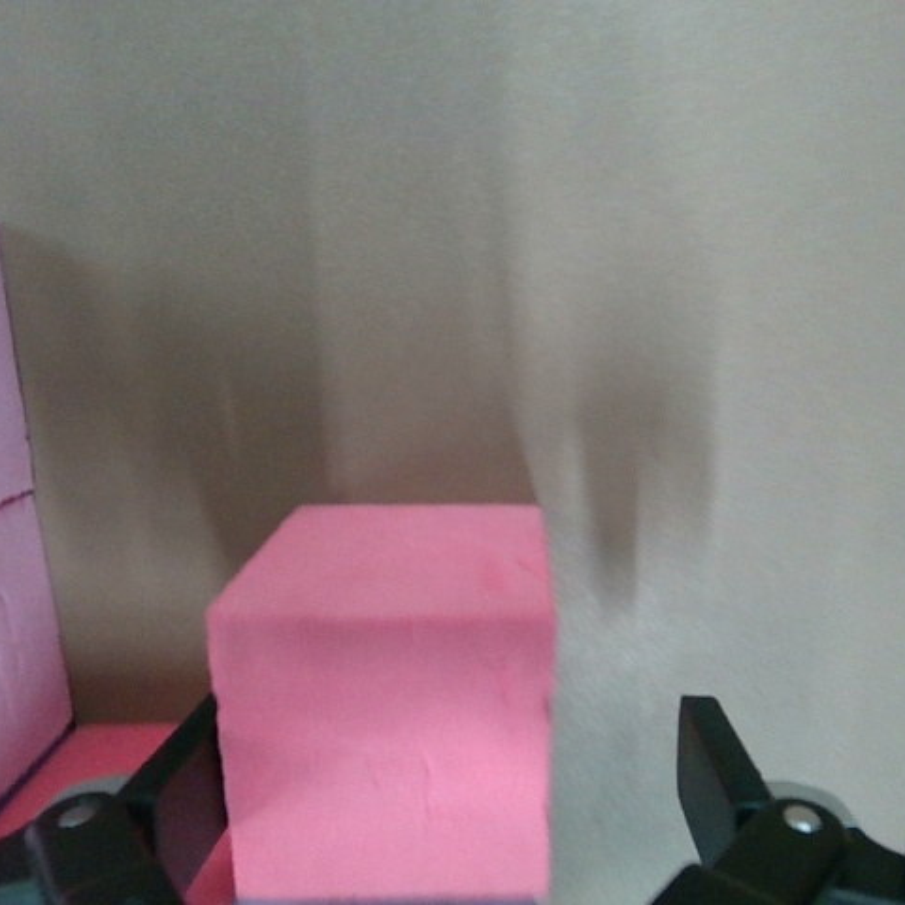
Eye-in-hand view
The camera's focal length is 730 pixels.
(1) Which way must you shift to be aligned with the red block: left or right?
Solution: left
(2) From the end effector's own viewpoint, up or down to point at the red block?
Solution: up
